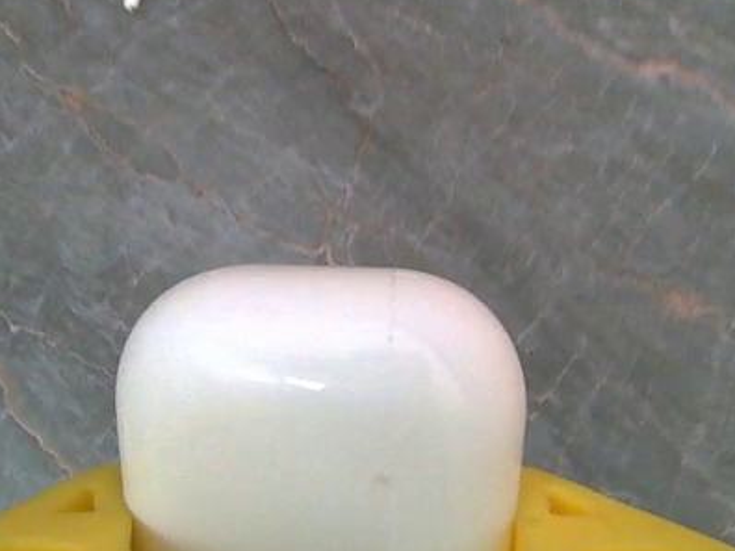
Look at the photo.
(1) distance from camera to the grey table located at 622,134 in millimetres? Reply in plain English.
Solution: The depth of the grey table located at 622,134 is 330 millimetres.
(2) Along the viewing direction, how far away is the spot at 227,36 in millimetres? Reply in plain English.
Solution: In this image, the depth of the spot at 227,36 is roughly 313 millimetres.
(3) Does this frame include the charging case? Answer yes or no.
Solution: yes
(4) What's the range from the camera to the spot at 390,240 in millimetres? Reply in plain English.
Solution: In this image, the depth of the spot at 390,240 is roughly 300 millimetres.
